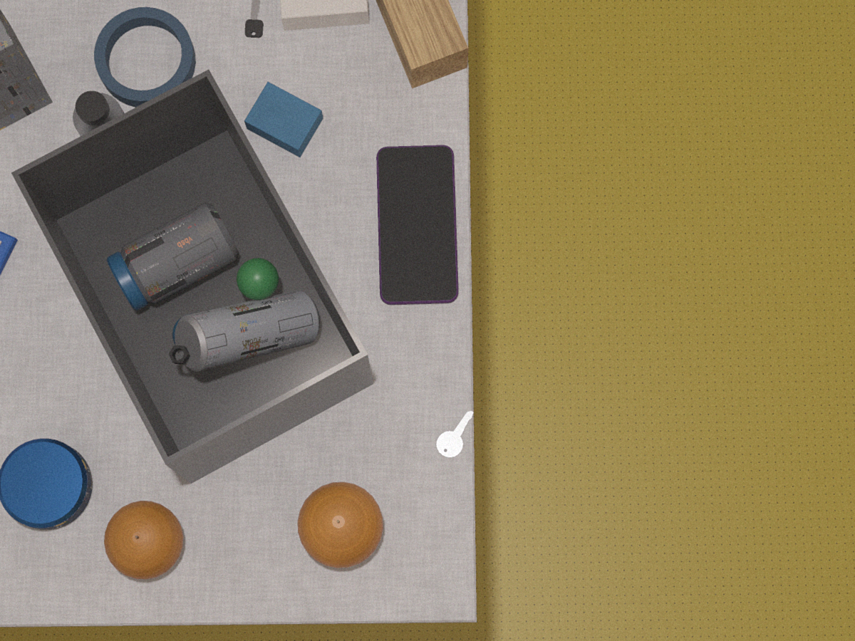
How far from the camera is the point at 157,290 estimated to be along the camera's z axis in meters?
1.685

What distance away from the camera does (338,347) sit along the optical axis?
172.5 cm

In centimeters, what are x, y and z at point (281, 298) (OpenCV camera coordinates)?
(-13.9, -2.1, 168.0)

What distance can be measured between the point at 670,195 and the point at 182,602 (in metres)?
1.180

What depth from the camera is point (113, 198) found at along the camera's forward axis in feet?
5.754

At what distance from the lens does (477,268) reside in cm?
257.9

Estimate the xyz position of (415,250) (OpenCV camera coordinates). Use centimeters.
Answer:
(-1.2, -6.9, 173.8)

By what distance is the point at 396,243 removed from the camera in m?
1.740

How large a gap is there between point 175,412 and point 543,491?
36.07 inches

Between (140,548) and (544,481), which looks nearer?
(140,548)

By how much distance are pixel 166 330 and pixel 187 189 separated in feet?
0.470

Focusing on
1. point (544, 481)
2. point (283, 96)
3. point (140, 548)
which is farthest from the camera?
point (544, 481)

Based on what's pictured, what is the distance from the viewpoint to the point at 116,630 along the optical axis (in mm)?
2482

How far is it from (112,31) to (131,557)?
0.525 meters

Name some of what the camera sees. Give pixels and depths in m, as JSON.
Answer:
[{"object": "can", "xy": [247, 330], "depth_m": 1.639}, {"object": "key", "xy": [453, 439], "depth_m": 1.708}]

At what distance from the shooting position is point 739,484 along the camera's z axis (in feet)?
8.269

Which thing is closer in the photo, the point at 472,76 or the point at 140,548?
the point at 140,548

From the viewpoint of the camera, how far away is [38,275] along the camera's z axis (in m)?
1.742
